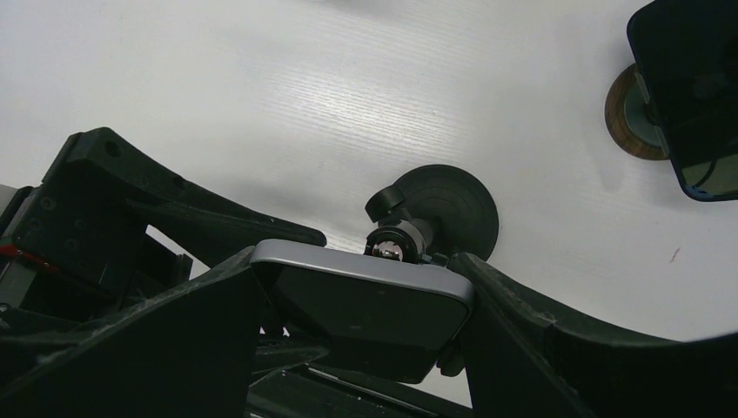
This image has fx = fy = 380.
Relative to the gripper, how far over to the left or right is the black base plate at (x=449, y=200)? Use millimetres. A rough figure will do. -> 81 millimeters right
